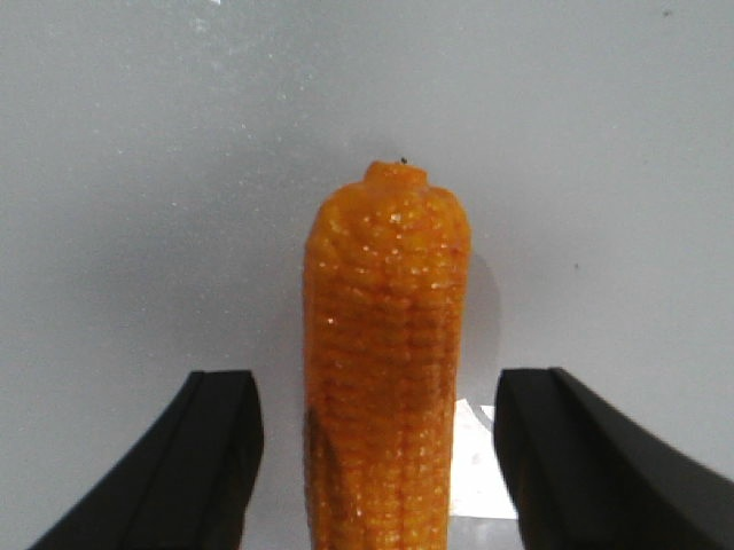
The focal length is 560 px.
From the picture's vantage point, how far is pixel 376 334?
0.454 ft

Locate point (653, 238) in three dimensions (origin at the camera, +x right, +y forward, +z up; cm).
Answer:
(9.1, 17.9, 0.7)

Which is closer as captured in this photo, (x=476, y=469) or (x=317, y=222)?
(x=317, y=222)

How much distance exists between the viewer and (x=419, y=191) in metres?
0.145

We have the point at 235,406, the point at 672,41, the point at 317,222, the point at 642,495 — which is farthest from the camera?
the point at 672,41

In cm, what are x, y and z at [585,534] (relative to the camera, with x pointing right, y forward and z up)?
(2.9, 7.4, -3.6)

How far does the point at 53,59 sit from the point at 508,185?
153mm

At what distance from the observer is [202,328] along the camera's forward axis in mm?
184

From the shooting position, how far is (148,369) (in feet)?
0.608

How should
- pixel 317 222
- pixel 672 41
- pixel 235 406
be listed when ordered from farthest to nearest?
pixel 672 41
pixel 317 222
pixel 235 406

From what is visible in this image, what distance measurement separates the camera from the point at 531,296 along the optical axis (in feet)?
0.591

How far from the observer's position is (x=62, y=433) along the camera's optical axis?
0.613ft

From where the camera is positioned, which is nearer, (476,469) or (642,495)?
(642,495)

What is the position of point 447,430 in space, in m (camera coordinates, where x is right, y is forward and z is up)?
(0.022, 0.149, -0.044)

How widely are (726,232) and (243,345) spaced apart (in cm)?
15.7

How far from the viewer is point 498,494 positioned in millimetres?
181

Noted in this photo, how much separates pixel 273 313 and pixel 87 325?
0.061 m

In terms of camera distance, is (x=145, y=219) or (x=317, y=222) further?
(x=145, y=219)

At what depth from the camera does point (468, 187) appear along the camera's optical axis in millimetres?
180

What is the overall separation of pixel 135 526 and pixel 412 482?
8.6cm

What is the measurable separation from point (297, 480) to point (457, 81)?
0.138 m

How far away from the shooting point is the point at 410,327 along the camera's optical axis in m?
0.139

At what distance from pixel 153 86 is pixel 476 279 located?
0.122 metres
